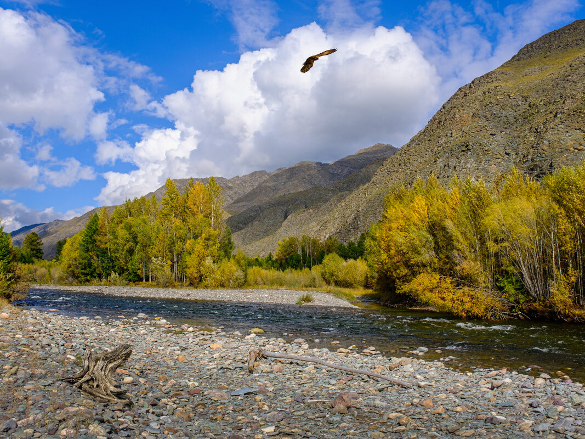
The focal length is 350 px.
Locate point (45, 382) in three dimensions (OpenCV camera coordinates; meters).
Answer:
(-4.68, 3.10, 6.65)

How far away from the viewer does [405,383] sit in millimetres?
8112

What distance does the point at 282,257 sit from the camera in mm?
75674

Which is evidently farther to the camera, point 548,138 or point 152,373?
point 548,138

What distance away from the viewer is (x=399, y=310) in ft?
86.3

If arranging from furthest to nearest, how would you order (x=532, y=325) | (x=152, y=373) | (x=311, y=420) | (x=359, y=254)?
1. (x=359, y=254)
2. (x=532, y=325)
3. (x=152, y=373)
4. (x=311, y=420)

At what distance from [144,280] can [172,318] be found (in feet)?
107

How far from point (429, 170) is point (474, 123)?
13170mm

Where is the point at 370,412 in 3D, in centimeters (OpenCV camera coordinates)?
(150, 373, 665)

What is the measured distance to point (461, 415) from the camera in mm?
6486

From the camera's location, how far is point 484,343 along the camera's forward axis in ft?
43.3

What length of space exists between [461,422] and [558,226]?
1761 cm

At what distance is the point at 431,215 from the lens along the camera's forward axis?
26.5m

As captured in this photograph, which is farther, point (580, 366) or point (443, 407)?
point (580, 366)

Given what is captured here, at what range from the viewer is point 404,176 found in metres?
72.0

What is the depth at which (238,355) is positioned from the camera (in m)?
10.6

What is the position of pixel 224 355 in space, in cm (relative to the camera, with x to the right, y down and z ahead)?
(-208, 416, 1065)

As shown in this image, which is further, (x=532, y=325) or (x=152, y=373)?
(x=532, y=325)

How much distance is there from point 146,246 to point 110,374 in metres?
43.5

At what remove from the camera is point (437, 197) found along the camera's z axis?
27.7 m

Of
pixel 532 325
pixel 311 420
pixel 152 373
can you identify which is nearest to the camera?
pixel 311 420

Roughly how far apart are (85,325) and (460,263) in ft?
70.0

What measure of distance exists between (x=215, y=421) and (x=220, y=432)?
52 cm
